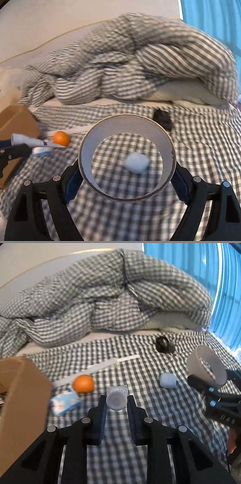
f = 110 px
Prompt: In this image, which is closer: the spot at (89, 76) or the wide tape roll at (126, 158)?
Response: The wide tape roll at (126, 158).

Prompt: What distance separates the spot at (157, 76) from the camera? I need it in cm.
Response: Roughly 38cm.

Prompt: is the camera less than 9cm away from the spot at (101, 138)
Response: No.

